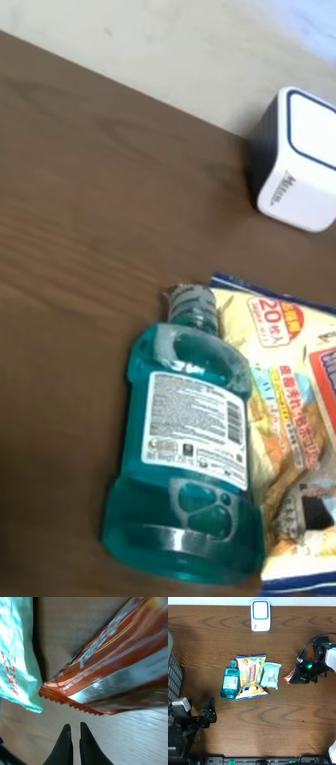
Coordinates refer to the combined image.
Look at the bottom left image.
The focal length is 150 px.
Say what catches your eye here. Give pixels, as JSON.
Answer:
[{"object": "red packet", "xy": [138, 657]}]

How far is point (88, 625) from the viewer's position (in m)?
0.09

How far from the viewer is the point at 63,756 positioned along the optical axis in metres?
0.06

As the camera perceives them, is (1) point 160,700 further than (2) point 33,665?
No

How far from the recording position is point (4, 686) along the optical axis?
126 mm

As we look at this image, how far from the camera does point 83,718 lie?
0.470 feet

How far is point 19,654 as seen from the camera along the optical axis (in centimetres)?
10.5

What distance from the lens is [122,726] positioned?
0.401ft

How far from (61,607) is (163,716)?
0.306 ft

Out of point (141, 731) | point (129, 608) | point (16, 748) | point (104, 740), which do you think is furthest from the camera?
point (16, 748)

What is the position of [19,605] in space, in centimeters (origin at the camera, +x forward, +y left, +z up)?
(8.7, 3.9, 4.5)

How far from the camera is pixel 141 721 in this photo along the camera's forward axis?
0.11 metres

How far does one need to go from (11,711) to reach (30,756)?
0.13m

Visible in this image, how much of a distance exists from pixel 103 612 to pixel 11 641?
63mm

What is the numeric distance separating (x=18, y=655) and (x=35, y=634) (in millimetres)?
24

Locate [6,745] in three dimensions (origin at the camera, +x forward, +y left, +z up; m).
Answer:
(0.387, 0.208, -0.172)

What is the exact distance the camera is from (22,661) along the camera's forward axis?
0.11 m

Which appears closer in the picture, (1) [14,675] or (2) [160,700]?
(2) [160,700]
